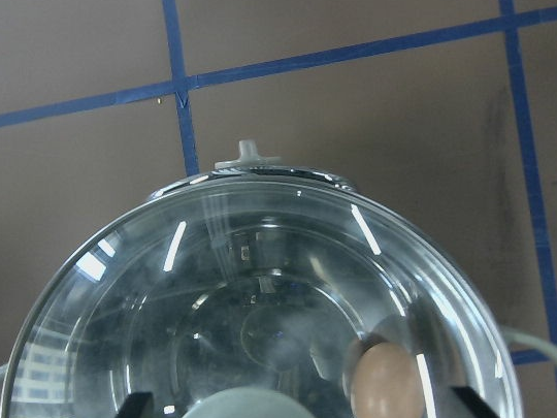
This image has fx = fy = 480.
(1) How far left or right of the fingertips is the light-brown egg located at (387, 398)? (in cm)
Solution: Around 6.1cm to the right.
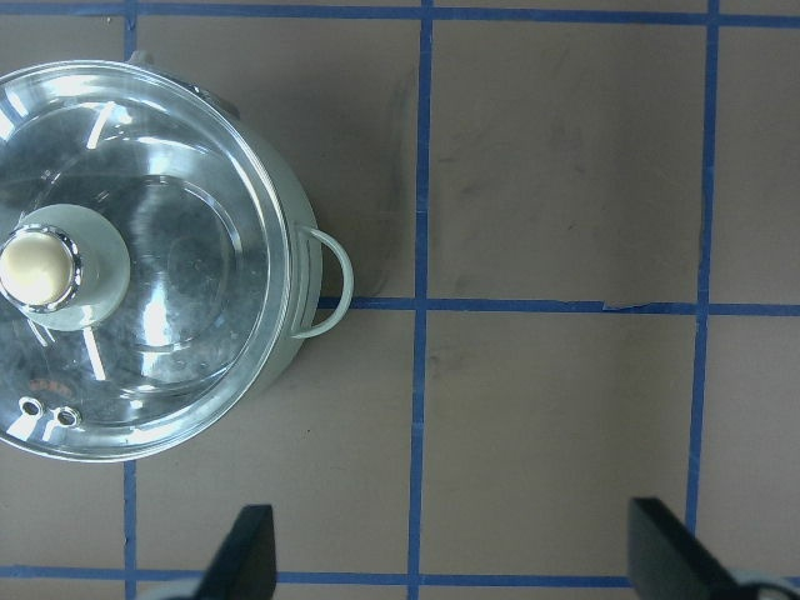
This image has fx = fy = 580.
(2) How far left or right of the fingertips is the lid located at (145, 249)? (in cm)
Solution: Around 17.6cm to the left.
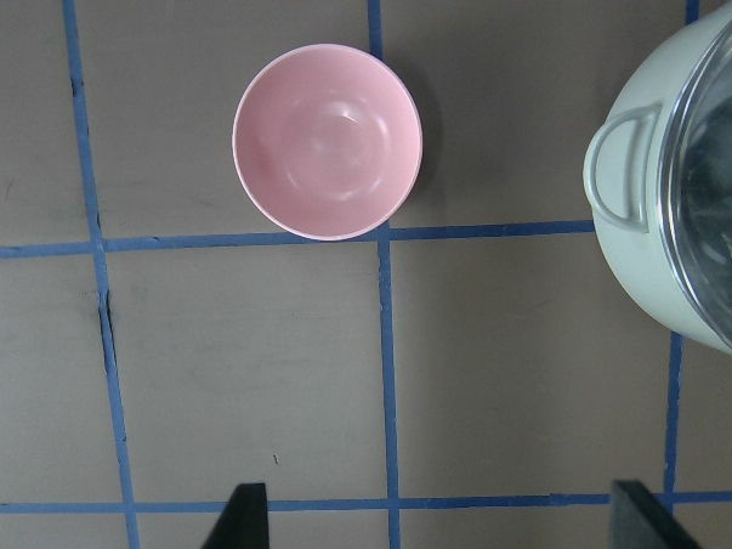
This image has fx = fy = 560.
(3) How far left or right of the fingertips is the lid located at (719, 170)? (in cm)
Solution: Around 22.7cm to the right.
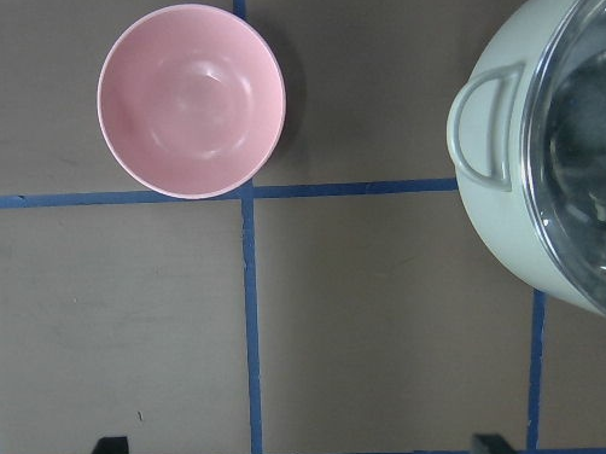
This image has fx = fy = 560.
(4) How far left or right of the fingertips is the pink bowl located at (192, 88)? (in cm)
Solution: Around 6.0cm to the left.
